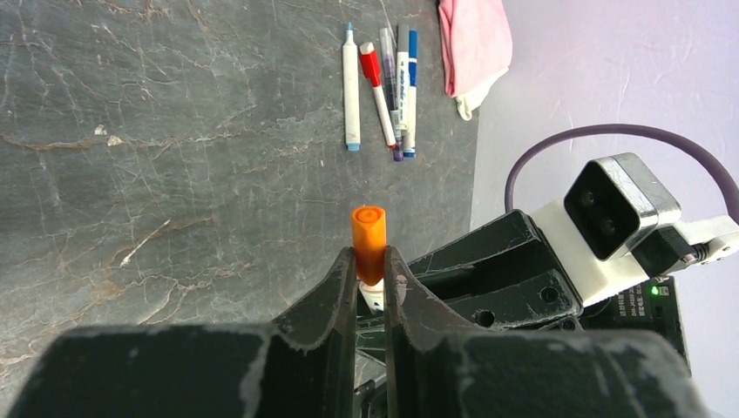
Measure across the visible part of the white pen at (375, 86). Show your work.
Real size ≈ 10.9 cm
Edge pixels: (364, 44), (392, 147)
Size in pixels = sqrt((392 - 364)^2 + (147 - 44)^2) = 107 px
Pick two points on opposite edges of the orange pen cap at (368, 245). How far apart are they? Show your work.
Real size ≈ 1.2 cm
Edge pixels: (354, 246), (386, 245)
Size in pixels = sqrt((386 - 354)^2 + (246 - 245)^2) = 32 px
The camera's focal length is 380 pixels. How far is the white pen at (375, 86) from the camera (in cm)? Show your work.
Distance = focal length * real size / size in pixels = 380 * 10.9 / 107 = 38.7 cm
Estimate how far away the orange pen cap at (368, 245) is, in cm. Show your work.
Distance = focal length * real size / size in pixels = 380 * 1.2 / 32 = 14.2 cm
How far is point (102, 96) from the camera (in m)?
0.176
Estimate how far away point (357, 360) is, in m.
0.396
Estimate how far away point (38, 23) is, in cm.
15.5
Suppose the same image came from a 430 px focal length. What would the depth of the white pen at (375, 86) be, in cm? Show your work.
Distance = focal length * real size / size in pixels = 430 * 10.9 / 107 = 43.8 cm
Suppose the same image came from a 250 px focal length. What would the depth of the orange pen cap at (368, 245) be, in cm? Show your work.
Distance = focal length * real size / size in pixels = 250 * 1.2 / 32 = 9.4 cm
